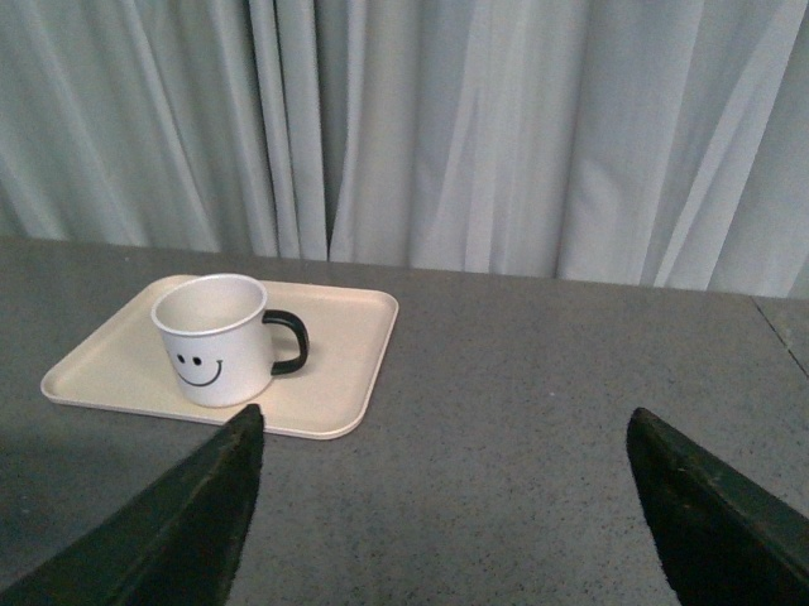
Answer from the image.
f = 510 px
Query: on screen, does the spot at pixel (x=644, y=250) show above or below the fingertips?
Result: Above.
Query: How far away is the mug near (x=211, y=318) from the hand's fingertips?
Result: 0.42 m.
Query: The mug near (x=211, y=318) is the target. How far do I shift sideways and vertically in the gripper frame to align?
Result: Left 0.19 m; down 0.18 m.
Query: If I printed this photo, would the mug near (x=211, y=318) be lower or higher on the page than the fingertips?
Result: Higher.
